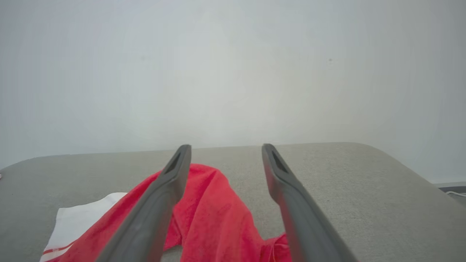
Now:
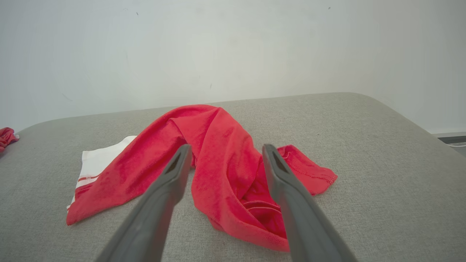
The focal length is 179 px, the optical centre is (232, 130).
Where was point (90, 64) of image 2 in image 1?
[90, 102]
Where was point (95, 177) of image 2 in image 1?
[64, 249]
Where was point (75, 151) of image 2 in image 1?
[53, 204]
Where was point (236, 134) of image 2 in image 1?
[233, 214]
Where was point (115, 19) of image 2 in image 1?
[120, 61]
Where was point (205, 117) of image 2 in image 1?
[199, 182]
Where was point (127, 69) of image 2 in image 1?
[127, 108]
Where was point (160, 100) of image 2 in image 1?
[157, 140]
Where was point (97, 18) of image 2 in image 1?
[102, 59]
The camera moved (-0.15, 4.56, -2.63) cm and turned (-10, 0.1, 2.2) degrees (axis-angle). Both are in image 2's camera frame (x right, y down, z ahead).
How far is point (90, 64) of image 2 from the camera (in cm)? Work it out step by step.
Same point in image 1: (90, 102)
Lens distortion: too large to triangulate
Depth by eye ≈ 59.6 cm
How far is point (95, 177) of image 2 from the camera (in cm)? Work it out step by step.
Same point in image 1: (64, 249)
Lens distortion: too large to triangulate
Depth by eye ≈ 25.3 cm
